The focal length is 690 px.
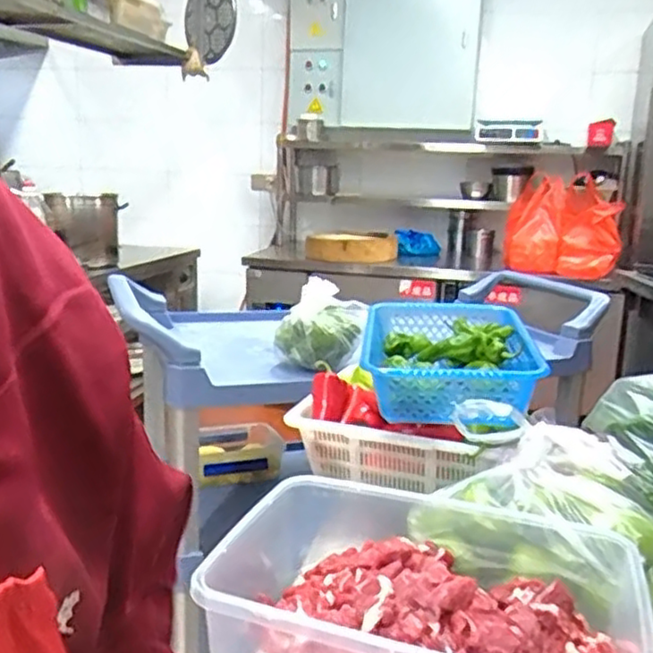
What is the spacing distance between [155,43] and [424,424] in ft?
7.366

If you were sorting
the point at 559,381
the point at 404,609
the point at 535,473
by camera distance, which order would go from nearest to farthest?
the point at 404,609, the point at 535,473, the point at 559,381

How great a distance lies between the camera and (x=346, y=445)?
0.882 m

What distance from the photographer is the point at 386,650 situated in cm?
45.9

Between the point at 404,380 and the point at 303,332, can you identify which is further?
the point at 303,332

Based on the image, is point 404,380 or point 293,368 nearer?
point 404,380

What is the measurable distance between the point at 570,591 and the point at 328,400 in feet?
1.347

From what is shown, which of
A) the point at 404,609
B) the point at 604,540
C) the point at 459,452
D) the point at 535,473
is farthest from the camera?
the point at 459,452

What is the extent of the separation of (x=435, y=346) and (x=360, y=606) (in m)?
0.463

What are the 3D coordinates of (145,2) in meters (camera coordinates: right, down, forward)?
(-0.617, -1.104, 2.365)

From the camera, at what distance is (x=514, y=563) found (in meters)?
0.663

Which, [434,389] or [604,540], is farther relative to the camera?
[434,389]

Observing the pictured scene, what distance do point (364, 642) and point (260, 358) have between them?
3.024 ft

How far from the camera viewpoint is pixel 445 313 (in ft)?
3.378

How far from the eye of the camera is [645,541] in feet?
2.132

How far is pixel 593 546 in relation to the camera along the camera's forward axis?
2.087ft

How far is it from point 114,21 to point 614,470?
2.145 m

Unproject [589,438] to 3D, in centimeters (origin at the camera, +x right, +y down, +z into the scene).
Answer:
(28.6, 12.2, 75.7)

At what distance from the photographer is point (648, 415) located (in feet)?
2.666

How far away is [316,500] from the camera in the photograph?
882 mm

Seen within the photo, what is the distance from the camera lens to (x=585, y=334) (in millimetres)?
1433

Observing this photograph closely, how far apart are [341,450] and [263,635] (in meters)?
0.315

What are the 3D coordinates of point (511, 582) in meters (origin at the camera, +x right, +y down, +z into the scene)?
(0.170, 0.236, 0.638)
